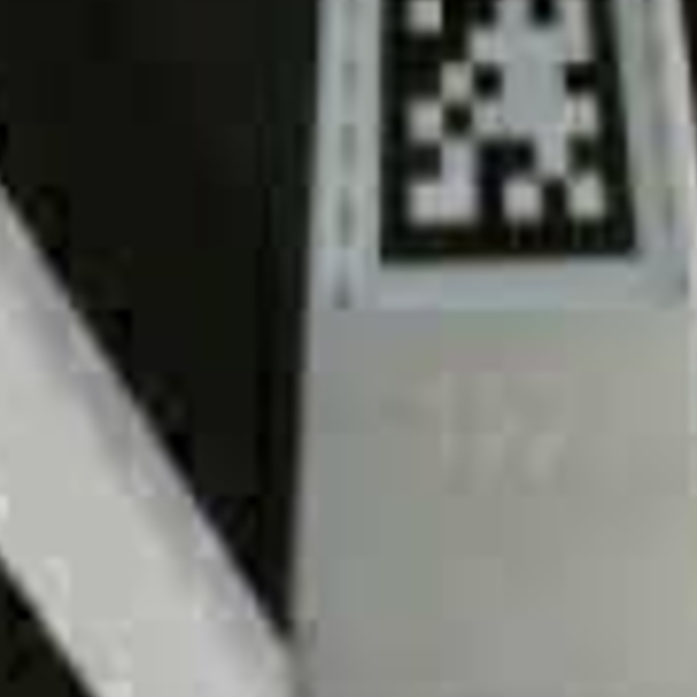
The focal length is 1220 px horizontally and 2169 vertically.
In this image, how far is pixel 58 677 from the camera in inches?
10.32

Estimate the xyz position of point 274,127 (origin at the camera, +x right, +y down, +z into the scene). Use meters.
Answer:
(-0.015, -0.025, 0.250)

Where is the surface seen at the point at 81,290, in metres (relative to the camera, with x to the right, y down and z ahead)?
(-0.053, -0.007, 0.248)

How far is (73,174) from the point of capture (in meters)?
0.244

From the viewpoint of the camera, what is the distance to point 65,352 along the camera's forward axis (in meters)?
0.226

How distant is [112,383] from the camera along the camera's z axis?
238 mm

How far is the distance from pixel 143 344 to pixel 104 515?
0.101 ft

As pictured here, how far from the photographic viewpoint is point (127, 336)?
252 millimetres

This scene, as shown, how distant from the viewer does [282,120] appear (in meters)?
0.250

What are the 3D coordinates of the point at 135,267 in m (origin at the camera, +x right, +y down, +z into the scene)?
(-0.042, -0.009, 0.250)

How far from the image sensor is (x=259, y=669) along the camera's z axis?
0.244m

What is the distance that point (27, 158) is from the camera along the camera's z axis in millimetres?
242

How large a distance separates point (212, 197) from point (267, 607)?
0.053 m

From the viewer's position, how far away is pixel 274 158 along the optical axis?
251 millimetres
